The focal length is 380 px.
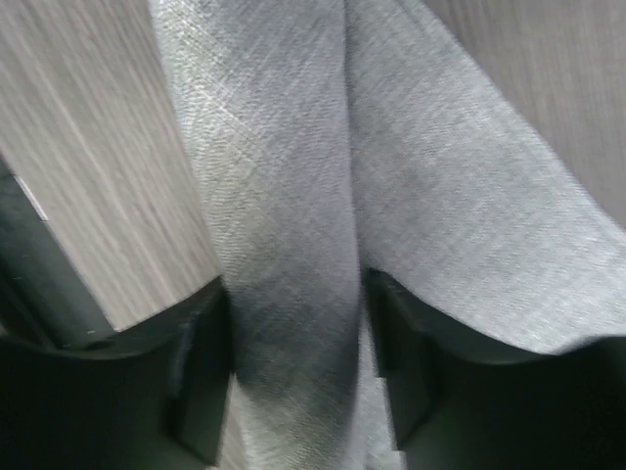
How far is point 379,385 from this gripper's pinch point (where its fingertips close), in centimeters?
5.9

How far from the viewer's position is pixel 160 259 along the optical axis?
14.9cm

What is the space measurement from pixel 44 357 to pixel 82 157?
0.116 metres

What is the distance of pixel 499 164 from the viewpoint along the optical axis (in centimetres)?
13.9

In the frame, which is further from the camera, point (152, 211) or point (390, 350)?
point (152, 211)

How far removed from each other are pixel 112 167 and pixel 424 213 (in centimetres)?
11.6

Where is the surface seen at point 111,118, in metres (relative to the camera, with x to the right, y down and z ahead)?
(-0.071, -0.040, 0.132)

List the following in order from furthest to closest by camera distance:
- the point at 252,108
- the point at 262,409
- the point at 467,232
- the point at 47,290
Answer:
the point at 47,290 → the point at 467,232 → the point at 262,409 → the point at 252,108

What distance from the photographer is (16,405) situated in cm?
4.1

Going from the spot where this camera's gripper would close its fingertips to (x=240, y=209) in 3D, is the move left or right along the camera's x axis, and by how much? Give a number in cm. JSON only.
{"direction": "left", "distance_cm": 1.9}

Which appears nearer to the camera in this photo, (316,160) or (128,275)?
(316,160)

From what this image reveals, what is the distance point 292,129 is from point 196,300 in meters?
0.056

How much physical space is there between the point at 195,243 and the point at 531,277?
0.134 m

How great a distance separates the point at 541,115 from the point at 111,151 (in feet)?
0.503

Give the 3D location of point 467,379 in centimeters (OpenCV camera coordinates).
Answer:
(2.4, 2.3, 6.0)

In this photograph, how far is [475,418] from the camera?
0.193ft

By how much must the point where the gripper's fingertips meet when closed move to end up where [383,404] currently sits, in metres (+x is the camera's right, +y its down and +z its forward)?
(0.034, 0.058, 0.020)

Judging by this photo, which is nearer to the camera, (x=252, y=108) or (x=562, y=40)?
(x=252, y=108)

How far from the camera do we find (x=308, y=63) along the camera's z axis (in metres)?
0.112

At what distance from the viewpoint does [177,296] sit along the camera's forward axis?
15.4 cm

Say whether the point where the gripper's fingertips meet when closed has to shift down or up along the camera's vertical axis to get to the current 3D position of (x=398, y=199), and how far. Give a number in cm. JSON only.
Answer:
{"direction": "up", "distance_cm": 3.1}

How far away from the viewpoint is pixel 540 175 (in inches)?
5.54

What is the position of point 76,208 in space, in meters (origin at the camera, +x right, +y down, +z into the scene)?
(-0.089, -0.010, 0.142)

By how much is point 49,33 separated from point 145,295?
9.6cm

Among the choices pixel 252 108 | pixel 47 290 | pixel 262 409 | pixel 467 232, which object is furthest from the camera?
pixel 47 290

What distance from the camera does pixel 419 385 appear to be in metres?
0.087

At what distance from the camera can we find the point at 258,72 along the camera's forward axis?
10.5 centimetres
